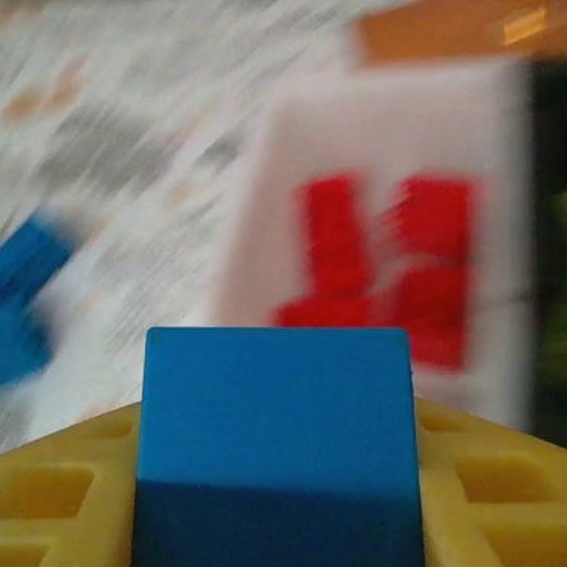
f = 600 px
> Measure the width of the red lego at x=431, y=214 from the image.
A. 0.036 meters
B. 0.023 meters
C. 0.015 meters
A
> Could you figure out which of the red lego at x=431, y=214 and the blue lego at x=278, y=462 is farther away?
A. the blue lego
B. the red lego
B
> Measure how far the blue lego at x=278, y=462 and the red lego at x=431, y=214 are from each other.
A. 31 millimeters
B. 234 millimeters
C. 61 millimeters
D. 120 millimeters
B
